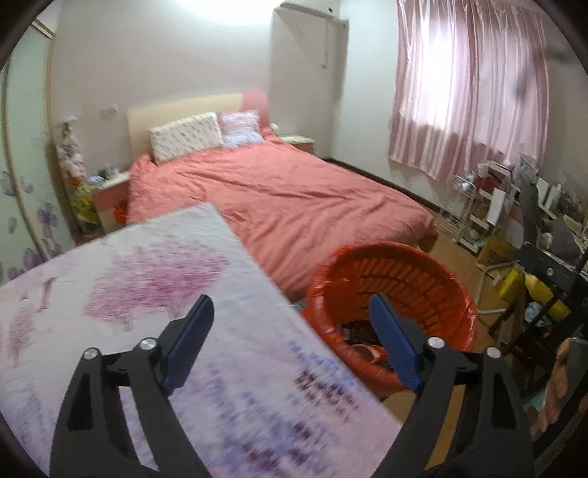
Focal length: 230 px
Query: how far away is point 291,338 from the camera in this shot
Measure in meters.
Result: 0.24 meters.
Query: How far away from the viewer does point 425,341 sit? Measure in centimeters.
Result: 7 centimeters.
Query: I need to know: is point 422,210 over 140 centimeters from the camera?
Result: Nope.
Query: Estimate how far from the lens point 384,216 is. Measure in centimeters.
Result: 99 centimeters.
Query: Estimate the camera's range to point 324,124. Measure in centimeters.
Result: 283 centimeters.
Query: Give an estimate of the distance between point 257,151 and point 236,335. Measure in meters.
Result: 1.83 meters.
